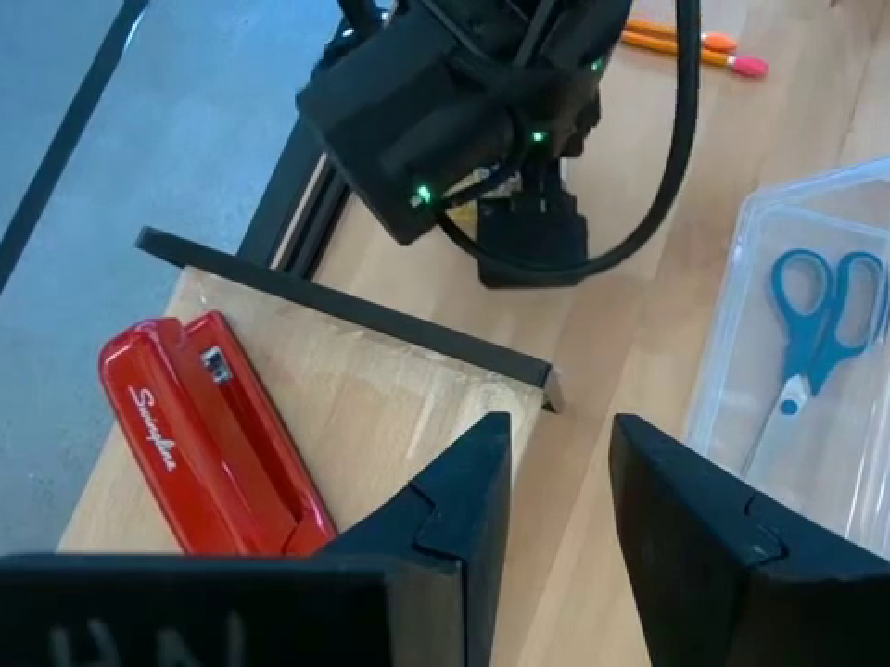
Which of the red stapler or the blue-handled scissors would a ball rolled straight from the camera at constant speed take longer to hit, if aimed at each in turn? -> the blue-handled scissors
Always grabbing the rightmost remaining item in view, which of the blue-handled scissors or the red stapler gets picked second? -> the red stapler
Sorting detections by x descending, would the red stapler come after or before an object sitting exactly at the image centre? -> after
Would the lens need a shorter focus distance for the red stapler than for the blue-handled scissors? -> yes
Where would you grab the blue-handled scissors, its left or right side, to pull it in toward the middle of the image? -> left
Does a band rising from the image's bottom edge touch the red stapler before it touches the blue-handled scissors? -> yes
